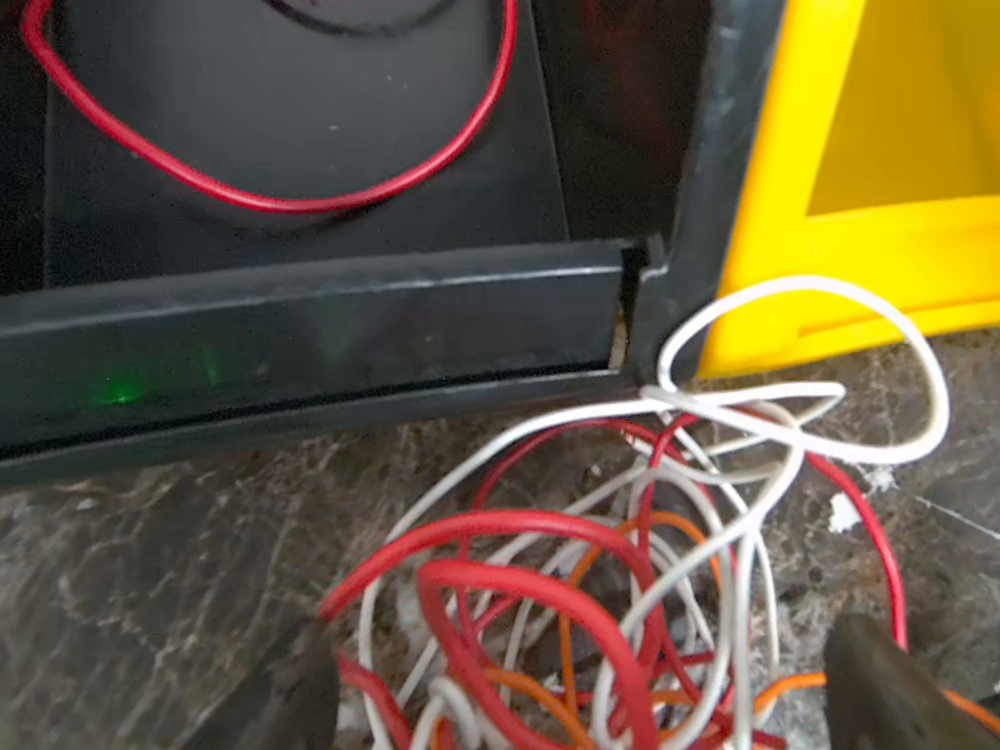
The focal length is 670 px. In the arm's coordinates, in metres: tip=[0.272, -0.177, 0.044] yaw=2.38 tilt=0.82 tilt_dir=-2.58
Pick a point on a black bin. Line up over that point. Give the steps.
Black bin: at (252, 344)
Where the gripper would land: (532, 617)
Gap right in the image ≈ -0.047 m
Gap up in the image ≈ 0.039 m
Image right, in the arm's axes = (cos(yaw), sin(yaw)) = (cos(2.38), sin(2.38)) = (-0.724, 0.690)
Image up, in the arm's axes = (-sin(yaw), cos(yaw)) = (-0.690, -0.724)
Move = gap right × image right + gap up × image up = -0.047 × (-0.724, 0.690) + 0.039 × (-0.690, -0.724) = (0.007, -0.061) m
Goal = tip + move = (0.272, -0.177) + (0.007, -0.061) = (0.279, -0.238) m
Length of the move = √(0.007² + (-0.061)²) = 0.061 m
Lined up before the move (within 0.02 m)? 0.061 ≥ 0.02, so no
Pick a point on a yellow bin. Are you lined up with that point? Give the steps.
Yellow bin: at (978, 260)
Where the gripper would land: (532, 617)
Gap right in the image ≈ 0.076 m
Gap up in the image ≈ 0.061 m
Image right, in the arm's axes = (cos(yaw), sin(yaw)) = (cos(2.38), sin(2.38)) = (-0.724, 0.690)
Image up, in the arm's axes = (-sin(yaw), cos(yaw)) = (-0.690, -0.724)
Move = gap right × image right + gap up × image up = 0.076 × (-0.724, 0.690) + 0.061 × (-0.690, -0.724) = (-0.097, 0.008) m
Goal = tip + move = (0.272, -0.177) + (-0.097, 0.008) = (0.175, -0.169) m
Length of the move = √((-0.097)² + 0.008²) = 0.097 m
Lined up (within 0.02 m)? 0.097 ≥ 0.02, so no
